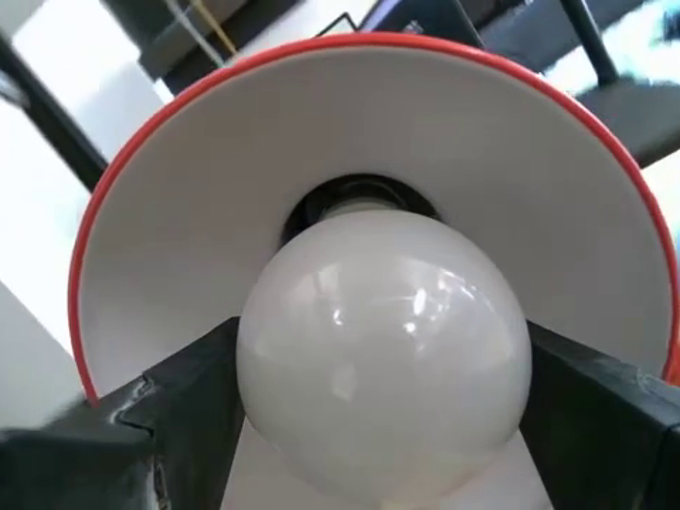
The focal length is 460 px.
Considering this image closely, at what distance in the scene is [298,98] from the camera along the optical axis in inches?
4.07

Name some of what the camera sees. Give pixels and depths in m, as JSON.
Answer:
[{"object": "white lightbulb", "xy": [383, 354], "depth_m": 0.079}, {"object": "shade", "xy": [156, 184], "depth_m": 0.110}]

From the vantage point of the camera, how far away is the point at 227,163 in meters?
0.114

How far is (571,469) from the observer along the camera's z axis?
7.7 cm

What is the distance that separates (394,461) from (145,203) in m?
0.081

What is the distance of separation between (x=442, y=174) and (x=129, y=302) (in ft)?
0.288

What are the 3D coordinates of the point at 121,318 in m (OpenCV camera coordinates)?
(-0.057, 0.016, 0.119)

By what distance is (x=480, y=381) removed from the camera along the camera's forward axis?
8.0cm

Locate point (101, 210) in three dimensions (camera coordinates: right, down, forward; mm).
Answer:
(-56, -11, 107)

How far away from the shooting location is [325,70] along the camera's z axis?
0.098 meters

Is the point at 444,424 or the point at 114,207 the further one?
the point at 114,207

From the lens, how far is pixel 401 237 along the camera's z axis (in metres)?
0.087

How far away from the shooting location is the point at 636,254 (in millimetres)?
109

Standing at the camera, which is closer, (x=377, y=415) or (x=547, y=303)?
(x=377, y=415)

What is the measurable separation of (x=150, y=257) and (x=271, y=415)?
0.059 metres

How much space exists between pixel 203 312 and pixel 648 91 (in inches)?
45.18

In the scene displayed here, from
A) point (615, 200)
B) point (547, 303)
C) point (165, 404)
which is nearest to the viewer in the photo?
point (165, 404)

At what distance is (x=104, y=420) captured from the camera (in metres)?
0.060
